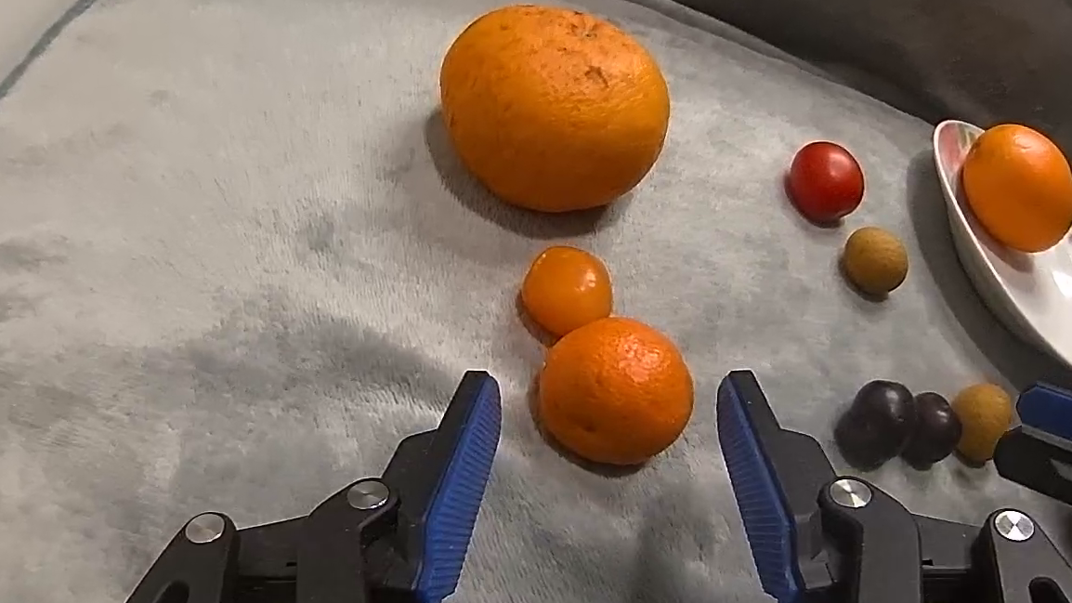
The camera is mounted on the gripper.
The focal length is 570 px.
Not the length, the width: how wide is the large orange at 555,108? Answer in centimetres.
6.9cm
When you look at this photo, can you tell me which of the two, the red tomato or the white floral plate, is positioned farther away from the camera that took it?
the white floral plate
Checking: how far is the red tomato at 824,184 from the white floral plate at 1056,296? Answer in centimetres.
20.0cm
